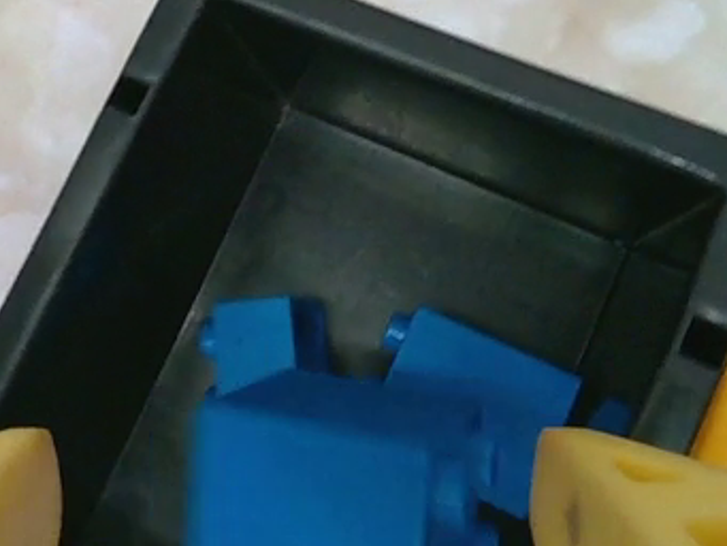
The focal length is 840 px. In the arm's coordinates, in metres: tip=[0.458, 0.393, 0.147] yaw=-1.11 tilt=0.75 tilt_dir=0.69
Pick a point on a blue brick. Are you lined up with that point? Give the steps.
Blue brick: pixel (327, 530)
Where the gripper would land if lowered straight down: (347, 446)
Offset right in the picture: about -0.003 m
Offset up in the picture: about -0.013 m
Picture right, in the arm's axes = (cos(yaw), sin(yaw)) = (cos(-1.11), sin(-1.11)) = (0.445, -0.896)
Picture up, in the arm's axes = (-sin(yaw), cos(yaw)) = (0.896, 0.445)
Move = offset right * picture right + offset up * picture up = -0.003 * (0.445, -0.896) + (-0.013) * (0.896, 0.445) = (-0.013, -0.003) m
New position = tip + move = (0.458, 0.393) + (-0.013, -0.003) = (0.445, 0.390) m
Distance to move = sqrt((-0.013)^2 + (-0.003)^2) = 0.013 m
Lined up (within 0.02 m)? 0.013 < 0.02, so yes
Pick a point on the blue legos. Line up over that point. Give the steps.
Blue legos: pixel (482, 380)
Where the gripper would land if lowered straight down: (347, 446)
Offset right in the picture: about 0.023 m
Offset up in the picture: about 0.010 m
Picture right, in the arm's axes = (cos(yaw), sin(yaw)) = (cos(-1.11), sin(-1.11)) = (0.445, -0.896)
Picture up, in the arm's axes = (-sin(yaw), cos(yaw)) = (0.896, 0.445)
Move = offset right * picture right + offset up * picture up = 0.023 * (0.445, -0.896) + 0.010 * (0.896, 0.445) = (0.019, -0.016) m
New position = tip + move = (0.458, 0.393) + (0.019, -0.016) = (0.477, 0.377) m
Distance to move = sqrt(0.019^2 + (-0.016)^2) = 0.025 m
Lined up before the move (within 0.02 m)? 0.025 >= 0.02, so no
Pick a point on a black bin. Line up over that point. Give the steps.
Black bin: pixel (109, 199)
Where the gripper would land if lowered straight down: (347, 446)
Offset right in the picture: about -0.047 m
Offset up in the picture: about 0.045 m
Picture right, in the arm's axes = (cos(yaw), sin(yaw)) = (cos(-1.11), sin(-1.11)) = (0.445, -0.896)
Picture up, in the arm's axes = (-sin(yaw), cos(yaw)) = (0.896, 0.445)
Move = offset right * picture right + offset up * picture up = -0.047 * (0.445, -0.896) + 0.045 * (0.896, 0.445) = (0.019, 0.062) m
New position = tip + move = (0.458, 0.393) + (0.019, 0.062) = (0.477, 0.455) m
Distance to move = sqrt(0.019^2 + 0.062^2) = 0.065 m
Lined up before the move (within 0.02 m)? 0.065 >= 0.02, so no
